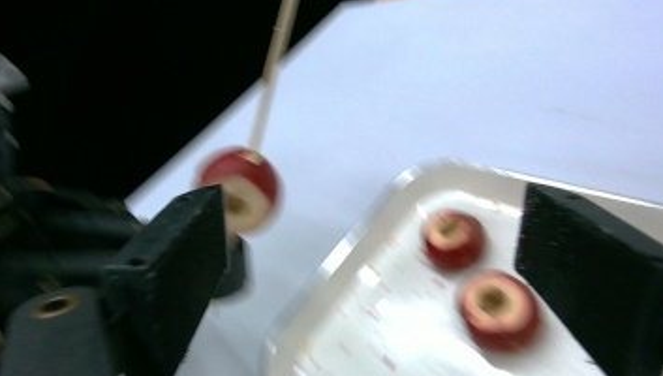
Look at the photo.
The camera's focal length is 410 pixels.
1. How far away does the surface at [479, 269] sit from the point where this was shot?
roughly 0.19 m
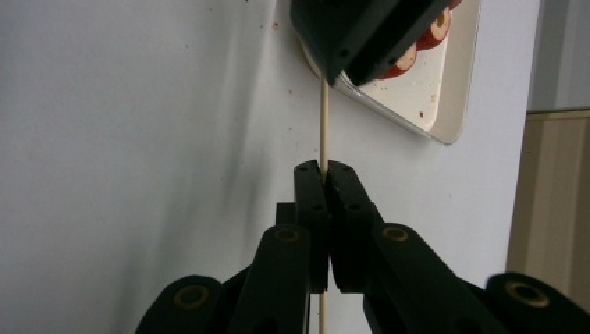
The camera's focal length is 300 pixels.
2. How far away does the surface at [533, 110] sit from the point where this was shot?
roughly 1.30 m
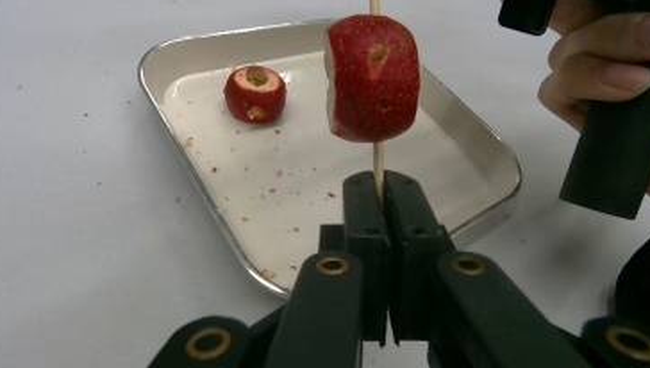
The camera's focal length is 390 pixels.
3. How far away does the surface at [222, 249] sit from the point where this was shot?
roughly 0.15 m
